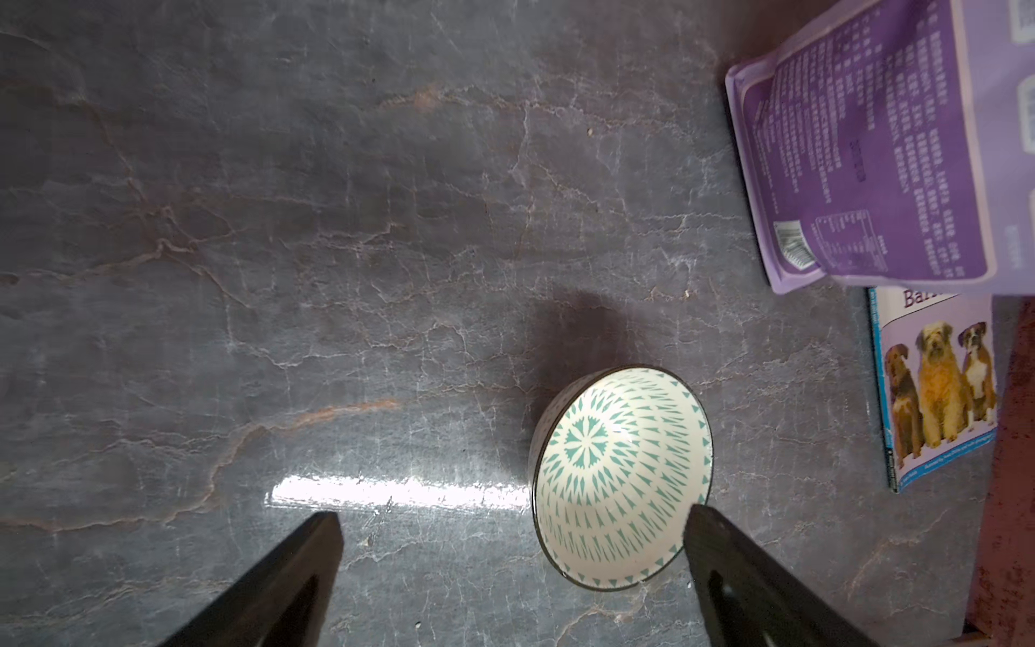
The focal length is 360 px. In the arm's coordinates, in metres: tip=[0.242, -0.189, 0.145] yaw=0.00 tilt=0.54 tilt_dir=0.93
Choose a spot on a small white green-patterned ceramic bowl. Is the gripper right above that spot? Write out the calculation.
Small white green-patterned ceramic bowl: at (620, 461)
Going straight down, the gripper lands at: (438, 399)
Offset right in the image ≈ 0.120 m
Offset up in the image ≈ -0.047 m
Image right, in the arm's axes = (cos(yaw), sin(yaw)) = (cos(0.00), sin(0.00)) = (1.000, 0.000)
Image up, in the arm's axes = (-sin(yaw), cos(yaw)) = (0.000, 1.000)
Move = offset right × image right + offset up × image up = 0.120 × (1.000, 0.000) + (-0.047) × (0.000, 1.000) = (0.120, -0.047) m
Target = tip + move = (0.242, -0.189) + (0.120, -0.047) = (0.362, -0.236) m
Distance to move = √(0.120² + (-0.047)²) = 0.129 m
Lined up (within 0.02 m)? 0.129 ≥ 0.02, so no
